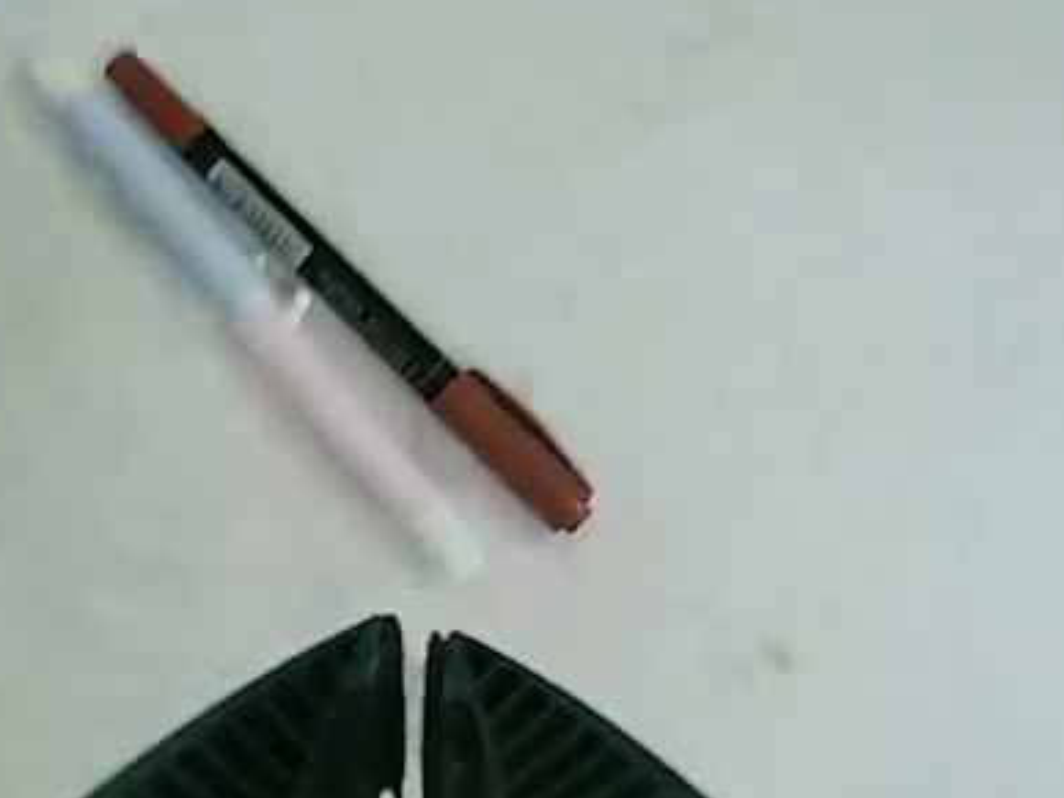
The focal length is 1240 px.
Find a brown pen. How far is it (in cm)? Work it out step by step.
Pixel: (350, 301)
Opposite edges: (124, 52), (587, 519)
Size in pixels = √((587 - 124)² + (519 - 52)²) = 658 px
Actual size ≈ 15.2 cm
Distance from the camera = focal length × actual size / size in pixels = 1240 × 15.2 / 658 = 28.6 cm
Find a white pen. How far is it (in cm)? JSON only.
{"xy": [257, 320], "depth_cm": 28.1}
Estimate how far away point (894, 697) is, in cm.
28.7
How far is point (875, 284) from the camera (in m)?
0.30
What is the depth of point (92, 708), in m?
0.26
